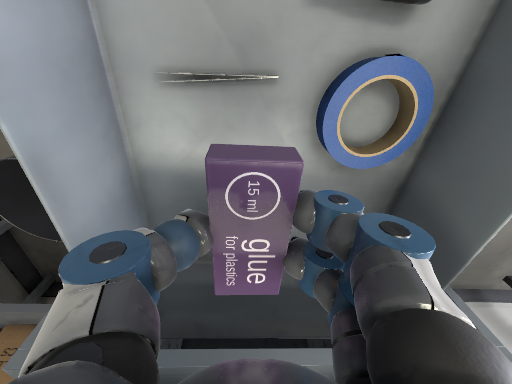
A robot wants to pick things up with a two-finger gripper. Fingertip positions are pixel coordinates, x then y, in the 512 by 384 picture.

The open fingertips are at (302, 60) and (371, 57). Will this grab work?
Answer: No

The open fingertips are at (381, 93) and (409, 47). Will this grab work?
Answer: Yes

